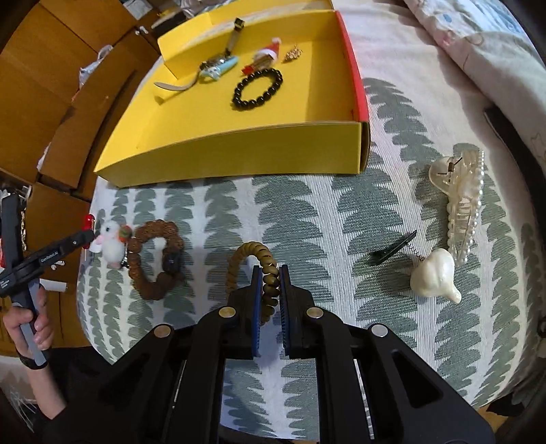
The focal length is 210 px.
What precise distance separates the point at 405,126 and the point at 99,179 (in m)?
0.515

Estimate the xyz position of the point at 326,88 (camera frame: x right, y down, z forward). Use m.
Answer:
(0.059, -0.134, 0.181)

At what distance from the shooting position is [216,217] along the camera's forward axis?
196mm

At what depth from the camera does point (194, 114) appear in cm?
24.2

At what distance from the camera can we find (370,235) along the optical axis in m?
0.140

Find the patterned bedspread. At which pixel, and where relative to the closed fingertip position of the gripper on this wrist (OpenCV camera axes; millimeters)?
(341, 212), offset (52, -42, 20)

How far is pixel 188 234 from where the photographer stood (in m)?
0.208

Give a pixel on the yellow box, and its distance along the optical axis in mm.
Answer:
(239, 150), 146 mm

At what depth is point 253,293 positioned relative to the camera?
9.3cm

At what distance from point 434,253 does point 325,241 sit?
0.079 m

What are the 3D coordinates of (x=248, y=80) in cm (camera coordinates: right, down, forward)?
(-2.6, -17.1, 21.8)

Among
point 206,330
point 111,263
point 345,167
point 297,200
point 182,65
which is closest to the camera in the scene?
point 206,330

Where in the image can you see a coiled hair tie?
[254,261]

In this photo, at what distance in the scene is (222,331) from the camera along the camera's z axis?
0.225 feet

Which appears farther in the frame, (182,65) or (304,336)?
(182,65)

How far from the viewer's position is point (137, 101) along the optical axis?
0.863 feet

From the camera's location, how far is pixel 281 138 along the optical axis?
4.90 inches

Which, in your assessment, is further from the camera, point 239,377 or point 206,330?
point 239,377

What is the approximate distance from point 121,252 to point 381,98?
1.110 feet

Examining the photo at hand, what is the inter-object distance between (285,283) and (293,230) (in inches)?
2.60
